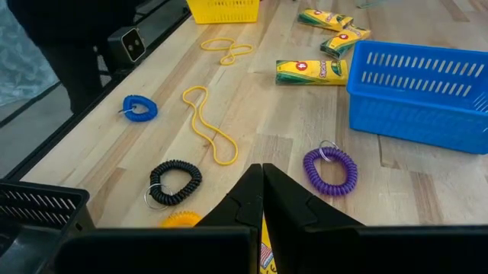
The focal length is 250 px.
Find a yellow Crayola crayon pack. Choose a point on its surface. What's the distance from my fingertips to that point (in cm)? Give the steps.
Where the fingertips would meet: pixel (267, 176), depth ≈ 10.9 cm
Yellow Crayola crayon pack: pixel (297, 72), depth ≈ 33.2 cm
Ahead = object depth − fingertip depth = 33.2 − 10.9 = 22.3 cm
Right of the fingertips ≈ 6.3 cm
Down from the fingertips ≈ -10.1 cm
Total distance = √(ahead² + right² + down²) = √(22.3² + 6.3² + (-10.1)²) = 25.3 cm
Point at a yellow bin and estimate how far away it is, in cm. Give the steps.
Pixel: (212, 11)
Edge pixels: (191, 11), (258, 11)
Size in the image = 258 − 191 = 67 px
Real size ≈ 13.4 cm
Depth = focal length × real size / size in the image = 250 × 13.4 / 67 = 50.0 cm
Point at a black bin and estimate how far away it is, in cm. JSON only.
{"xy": [44, 215], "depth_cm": 21.3}
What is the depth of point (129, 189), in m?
0.254
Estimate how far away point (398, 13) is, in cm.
48.3
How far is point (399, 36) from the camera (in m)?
0.421
